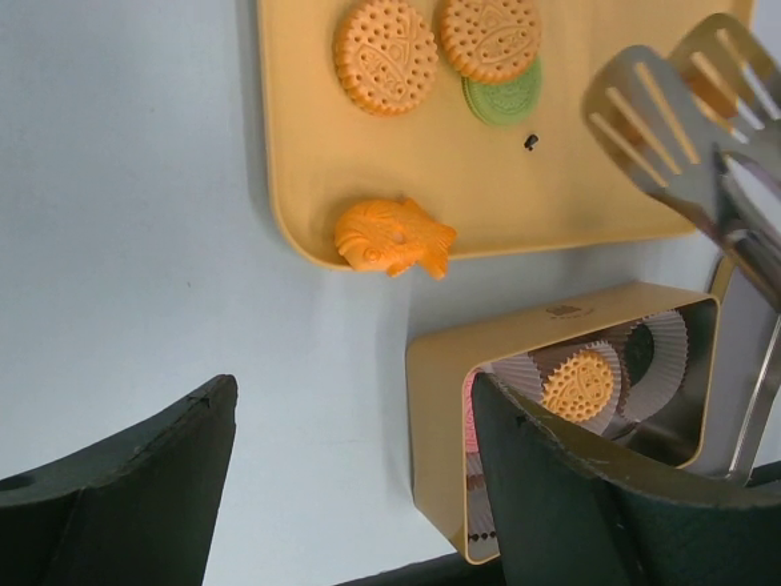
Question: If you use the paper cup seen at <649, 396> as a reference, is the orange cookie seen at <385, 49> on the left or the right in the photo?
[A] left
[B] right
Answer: A

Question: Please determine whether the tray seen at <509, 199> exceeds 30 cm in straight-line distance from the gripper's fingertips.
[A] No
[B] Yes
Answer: A

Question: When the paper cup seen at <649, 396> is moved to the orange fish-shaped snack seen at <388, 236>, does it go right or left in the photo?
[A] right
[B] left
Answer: B

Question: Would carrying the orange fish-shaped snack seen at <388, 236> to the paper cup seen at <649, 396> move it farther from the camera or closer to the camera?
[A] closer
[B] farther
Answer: B

